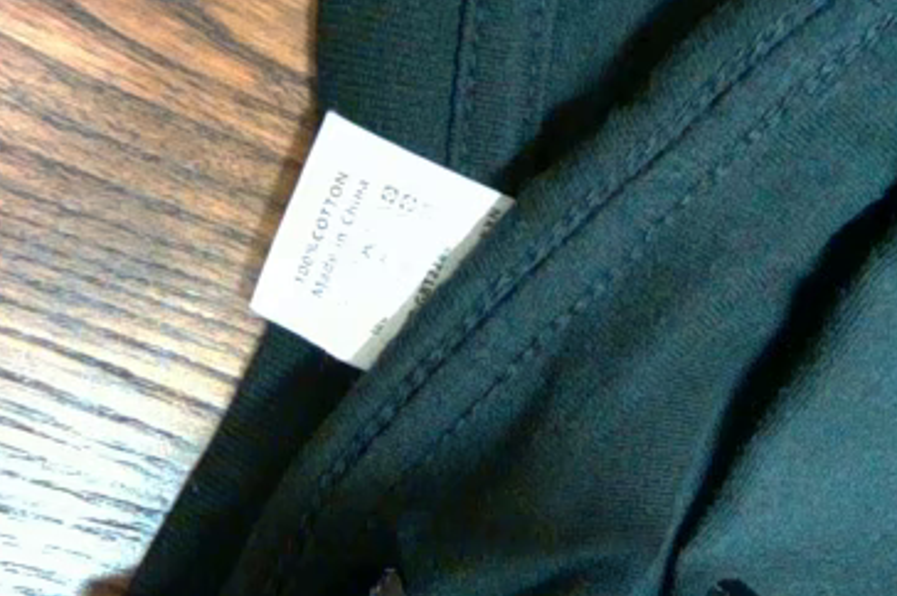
Q1. How far should the jaws open to grab the white label? I need it in cm. A rough figure will do.
A1. 2 cm

Q2. What's the distance from my viewpoint to the white label? I need it in cm. A rough figure will do.
A2. 10 cm

